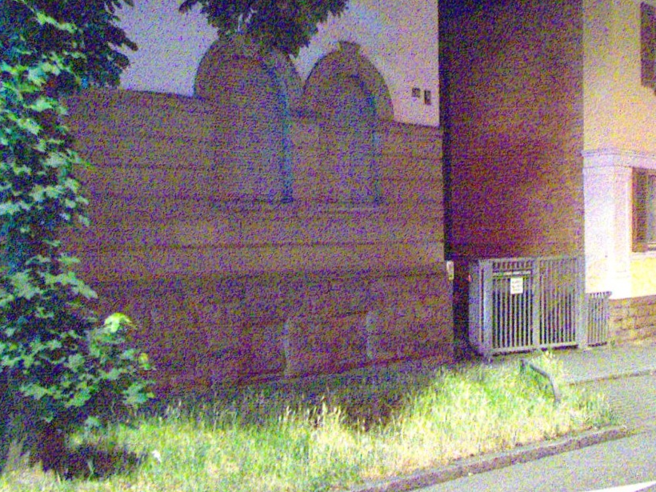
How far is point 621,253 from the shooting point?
14.8m

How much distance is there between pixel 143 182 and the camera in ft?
27.5

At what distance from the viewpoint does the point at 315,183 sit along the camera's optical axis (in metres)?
9.97

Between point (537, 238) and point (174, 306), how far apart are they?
9.54m

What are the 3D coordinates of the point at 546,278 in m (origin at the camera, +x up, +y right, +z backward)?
(-0.64, 4.36, -15.87)

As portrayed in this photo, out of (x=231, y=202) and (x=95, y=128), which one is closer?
(x=95, y=128)

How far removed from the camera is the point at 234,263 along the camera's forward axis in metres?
9.14

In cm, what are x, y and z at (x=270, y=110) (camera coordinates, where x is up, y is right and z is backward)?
(160, -69, -973)

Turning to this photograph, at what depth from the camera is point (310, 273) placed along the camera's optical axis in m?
9.86

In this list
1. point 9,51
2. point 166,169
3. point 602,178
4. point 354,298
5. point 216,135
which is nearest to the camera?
point 9,51

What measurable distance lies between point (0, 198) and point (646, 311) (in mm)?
13423

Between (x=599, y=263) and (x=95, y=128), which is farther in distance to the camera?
(x=599, y=263)

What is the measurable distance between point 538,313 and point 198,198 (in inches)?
266

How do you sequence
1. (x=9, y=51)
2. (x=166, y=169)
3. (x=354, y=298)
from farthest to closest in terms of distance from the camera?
(x=354, y=298) → (x=166, y=169) → (x=9, y=51)

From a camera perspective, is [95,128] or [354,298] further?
[354,298]

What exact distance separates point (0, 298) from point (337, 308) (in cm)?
583

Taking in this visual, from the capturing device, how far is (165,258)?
8.58 metres

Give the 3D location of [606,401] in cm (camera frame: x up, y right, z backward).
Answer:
(-169, 315, -898)

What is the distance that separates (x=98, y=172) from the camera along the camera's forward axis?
806 centimetres

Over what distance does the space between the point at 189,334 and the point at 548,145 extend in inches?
380

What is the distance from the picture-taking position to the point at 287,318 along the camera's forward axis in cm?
966

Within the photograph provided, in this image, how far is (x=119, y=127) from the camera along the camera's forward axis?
26.9 ft

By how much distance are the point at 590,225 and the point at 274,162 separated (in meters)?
7.81
